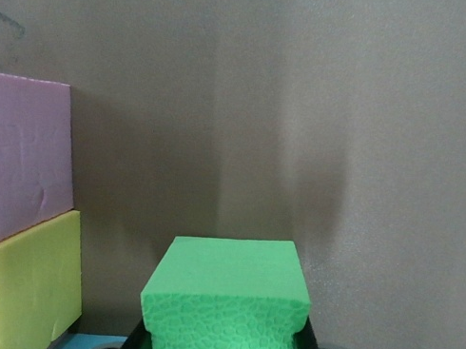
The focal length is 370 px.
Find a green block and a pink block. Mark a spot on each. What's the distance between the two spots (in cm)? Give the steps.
Green block: at (224, 301), depth: about 12.7 cm
Pink block: at (7, 142), depth: about 13.9 cm
Difference in the image plane: about 10.1 cm
Depth difference = 13.9 - 12.7 = 1.2 cm
Total distance = sqrt(difference in the image plane^2 + depth difference^2) = sqrt(10.1^2 + 1.2^2) = 10.2 cm
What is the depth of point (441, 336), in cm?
19.0
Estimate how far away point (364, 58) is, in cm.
16.5
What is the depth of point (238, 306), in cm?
12.7
